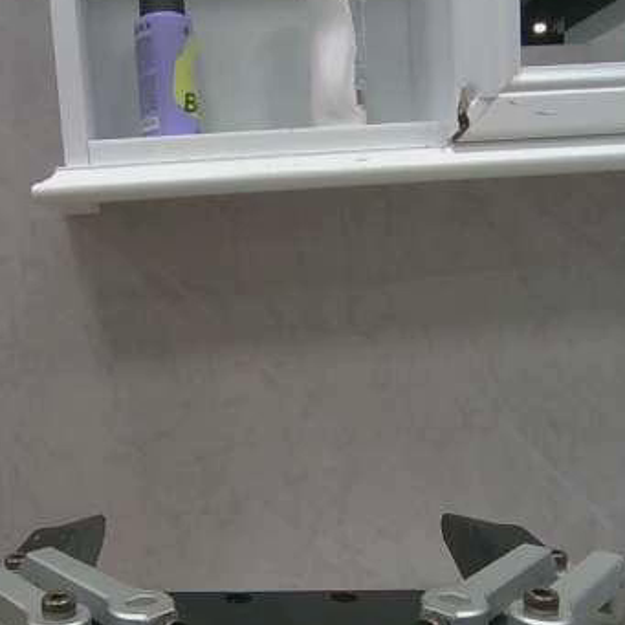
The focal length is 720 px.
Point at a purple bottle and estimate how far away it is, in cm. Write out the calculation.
Pixel: (167, 50)
Endpoints: (138, 56), (195, 52)
Apparent size = sqrt((195 - 138)^2 + (56 - 52)^2) = 57 px
Real size ≈ 4.1 cm
Depth = focal length * real size / apparent size = 720 * 4.1 / 57 = 51.8 cm
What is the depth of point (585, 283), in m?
0.631
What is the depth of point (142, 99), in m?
0.530
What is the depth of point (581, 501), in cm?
65.8
